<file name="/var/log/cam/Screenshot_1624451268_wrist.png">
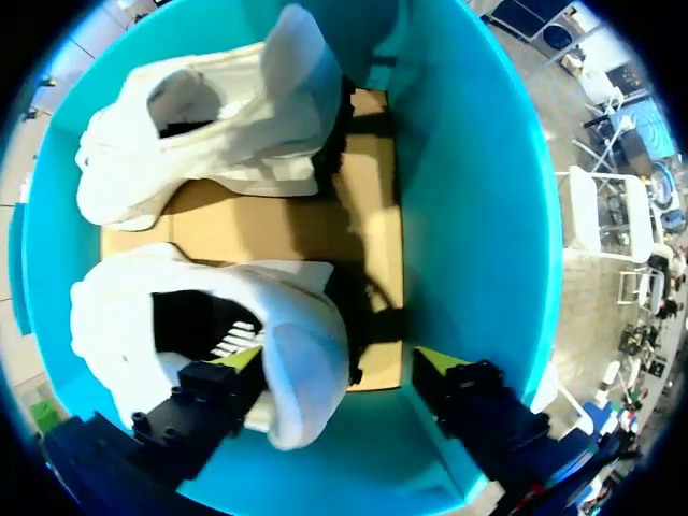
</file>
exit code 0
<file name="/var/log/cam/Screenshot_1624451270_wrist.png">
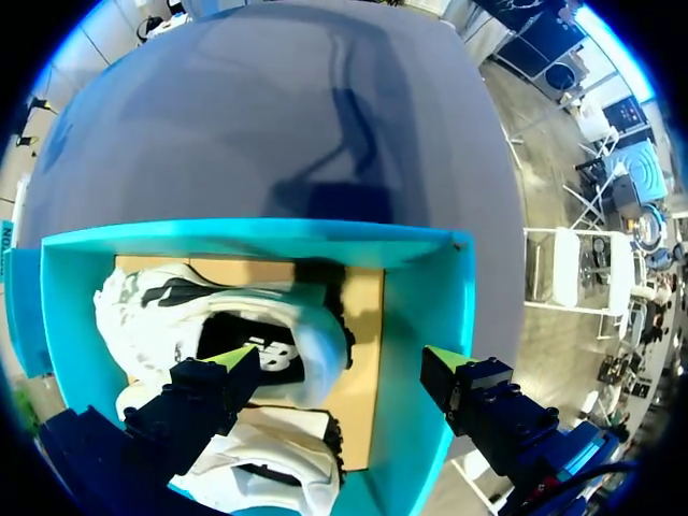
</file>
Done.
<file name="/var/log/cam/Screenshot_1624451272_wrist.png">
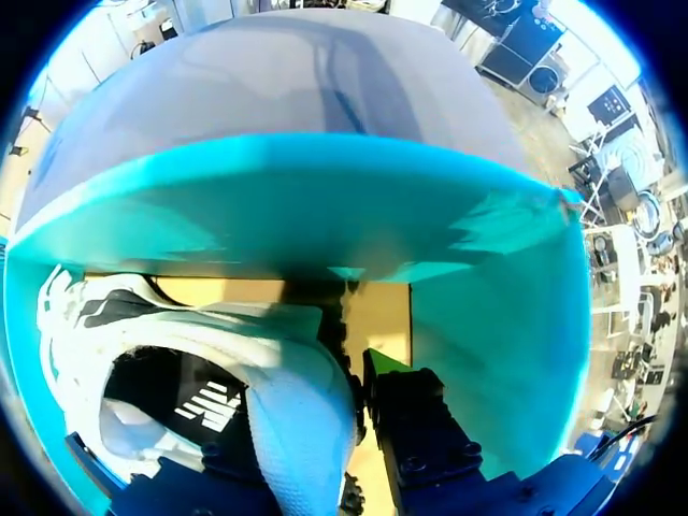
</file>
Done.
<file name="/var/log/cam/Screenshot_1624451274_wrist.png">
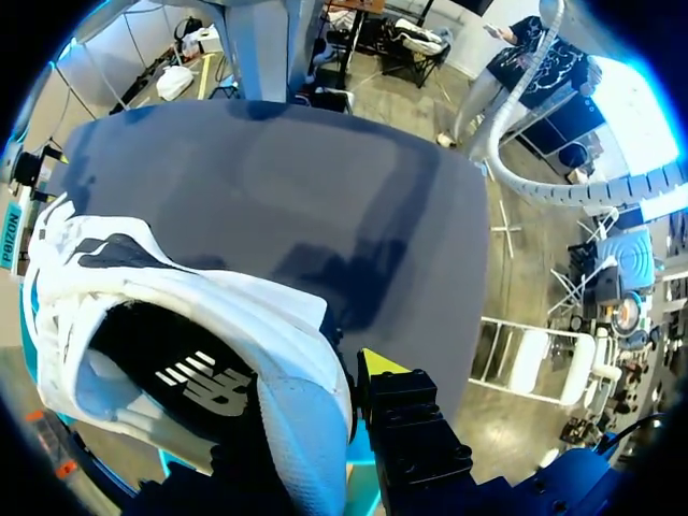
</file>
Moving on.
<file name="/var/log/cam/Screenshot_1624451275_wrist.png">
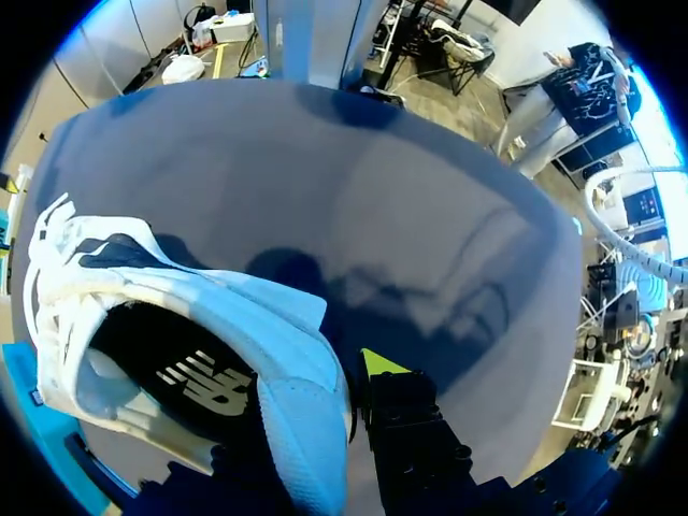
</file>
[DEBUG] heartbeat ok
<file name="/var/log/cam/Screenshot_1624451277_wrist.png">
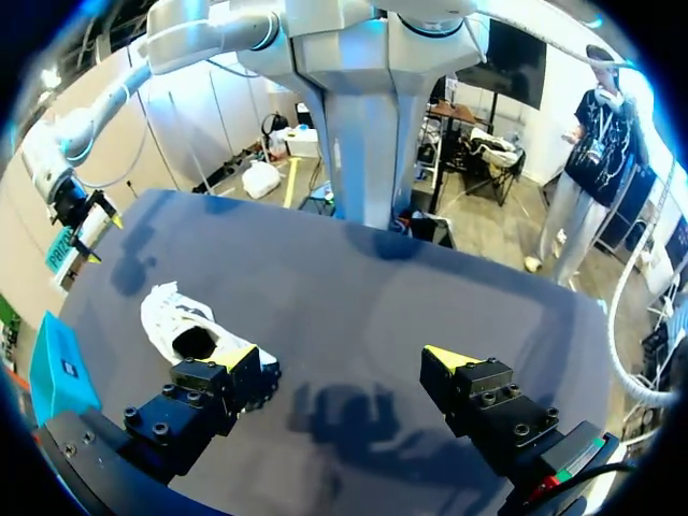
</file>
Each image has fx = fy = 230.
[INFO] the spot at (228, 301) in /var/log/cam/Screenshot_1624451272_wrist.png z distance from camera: 153 millimeters.
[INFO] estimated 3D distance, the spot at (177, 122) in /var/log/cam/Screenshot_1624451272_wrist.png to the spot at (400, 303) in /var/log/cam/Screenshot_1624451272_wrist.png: 319 millimeters.
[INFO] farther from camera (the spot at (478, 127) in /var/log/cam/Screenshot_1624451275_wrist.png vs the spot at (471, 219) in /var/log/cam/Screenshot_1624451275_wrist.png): The spot at (478, 127) in /var/log/cam/Screenshot_1624451275_wrist.png.
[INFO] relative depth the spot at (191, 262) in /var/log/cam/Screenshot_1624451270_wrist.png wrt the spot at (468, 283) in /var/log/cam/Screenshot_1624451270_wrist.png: 112 millimeters.
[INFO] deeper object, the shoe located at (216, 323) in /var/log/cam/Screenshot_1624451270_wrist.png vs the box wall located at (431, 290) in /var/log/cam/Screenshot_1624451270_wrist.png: The shoe.
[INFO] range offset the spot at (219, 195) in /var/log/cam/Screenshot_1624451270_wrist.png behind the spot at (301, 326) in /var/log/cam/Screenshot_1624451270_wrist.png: 105 millimeters.
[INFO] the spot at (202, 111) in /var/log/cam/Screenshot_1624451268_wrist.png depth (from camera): 126 millimeters.
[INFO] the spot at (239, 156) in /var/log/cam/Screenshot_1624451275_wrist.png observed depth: 215 millimeters.
